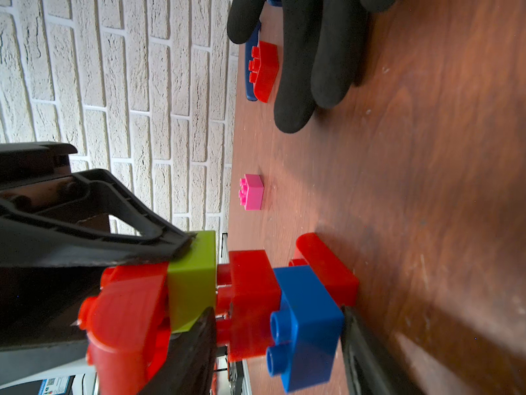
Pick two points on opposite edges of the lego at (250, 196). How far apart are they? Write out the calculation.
True size ≈ 4.3 cm
Opposite edges: (249, 210), (253, 174)
Size in the image = sqrt((253 - 249)^2 + (210 - 174)^2) = 36 px
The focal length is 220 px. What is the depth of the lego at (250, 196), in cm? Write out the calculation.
Distance from the camera = focal length * true size / size in the image = 220 * 4.3 / 36 = 26.3 cm
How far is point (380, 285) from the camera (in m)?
0.087
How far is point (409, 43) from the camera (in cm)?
7.6
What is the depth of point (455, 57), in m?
0.062
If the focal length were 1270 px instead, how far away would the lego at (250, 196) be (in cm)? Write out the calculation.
Distance from the camera = focal length * true size / size in the image = 1270 * 4.3 / 36 = 151.7 cm
